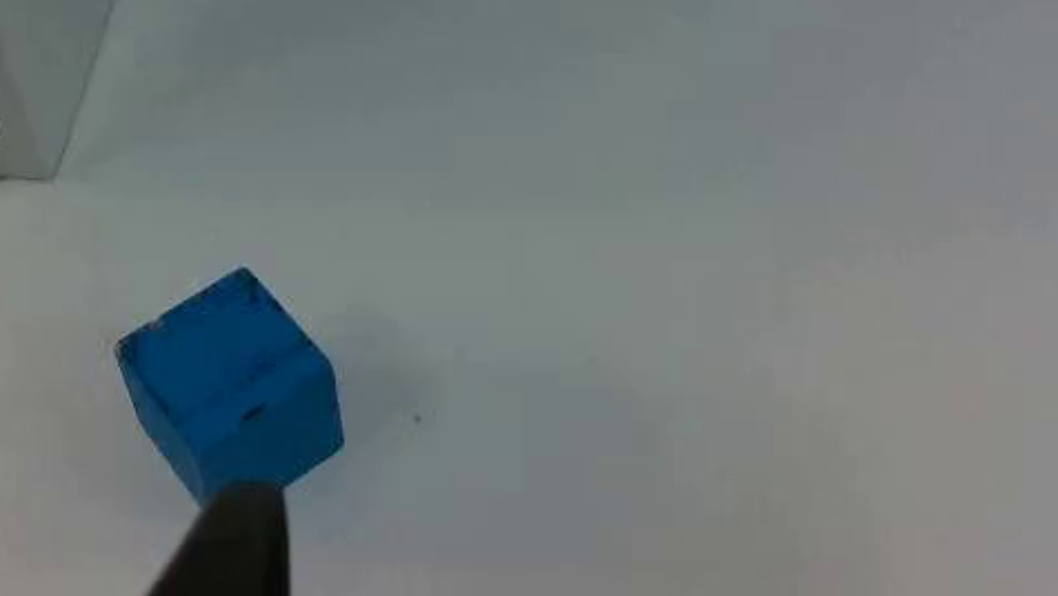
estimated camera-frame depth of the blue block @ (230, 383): 16 in
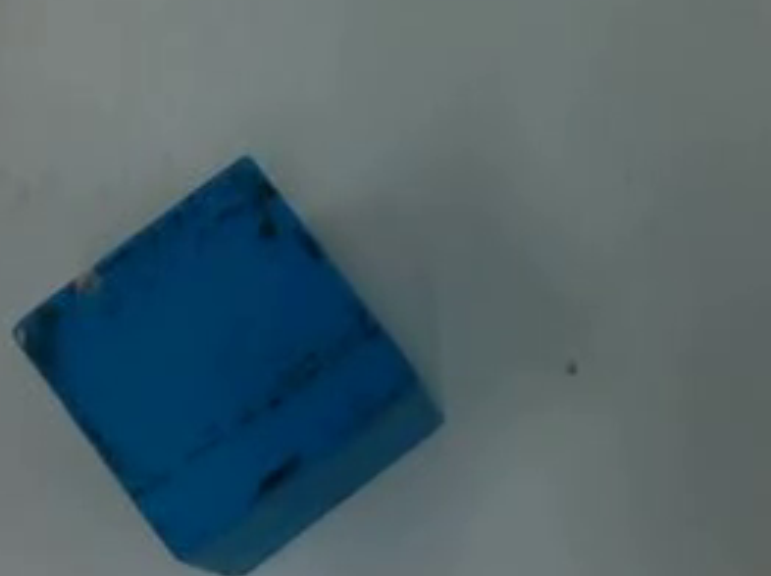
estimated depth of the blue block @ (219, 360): 11 in
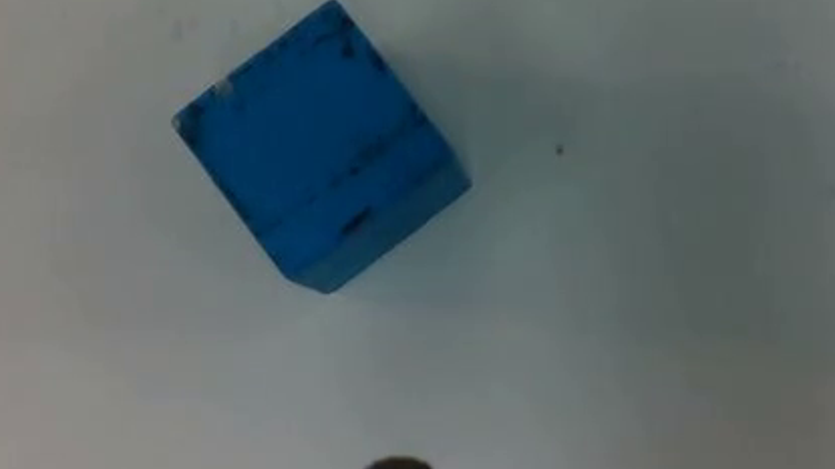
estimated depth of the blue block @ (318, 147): 11 in
